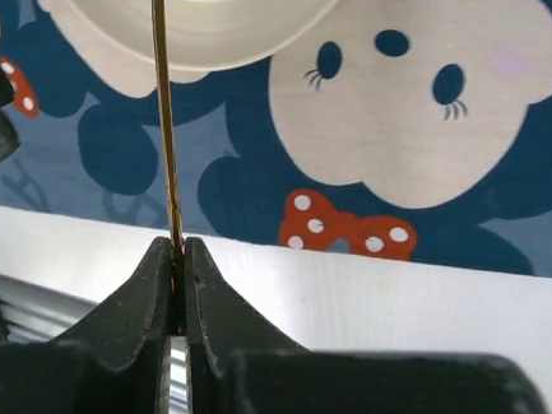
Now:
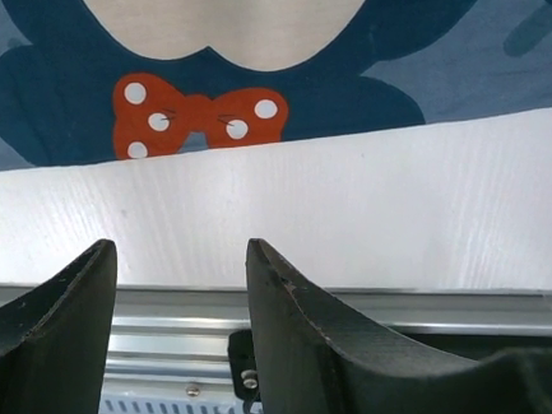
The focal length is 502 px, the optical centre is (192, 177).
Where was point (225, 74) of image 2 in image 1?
[371, 203]
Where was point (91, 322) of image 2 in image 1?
on the gripper
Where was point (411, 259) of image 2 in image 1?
hidden
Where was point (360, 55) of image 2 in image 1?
[480, 211]
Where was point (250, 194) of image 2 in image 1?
[378, 296]
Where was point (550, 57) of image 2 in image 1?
out of view
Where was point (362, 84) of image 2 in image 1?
[480, 233]
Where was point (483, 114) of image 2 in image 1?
out of view
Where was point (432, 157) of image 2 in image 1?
[543, 304]
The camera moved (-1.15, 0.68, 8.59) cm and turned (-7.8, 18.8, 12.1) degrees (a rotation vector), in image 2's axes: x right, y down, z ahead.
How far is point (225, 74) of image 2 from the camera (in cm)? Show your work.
Match in image 1: (371, 203)
Lens distortion: small
With the camera's turn undone = (371, 203) rotated by (7.8, -18.8, -12.1) degrees = (195, 116)
Parallax in y = 116 - 74 = 42 px
Pixels from centre = 116 - 177 = -61 px
Depth = (focal length * move down - pixels from centre * move ahead) / parallax = (502 * 0.68 - (-61) * 8.59) / 42 = (341.36 - (-523.99)) / 42 = 865.35 / 42 = 20.6 cm
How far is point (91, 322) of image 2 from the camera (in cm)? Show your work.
Match in image 1: it moves with the camera, so can't triangulate
Depth by eye ~ 10.8 cm
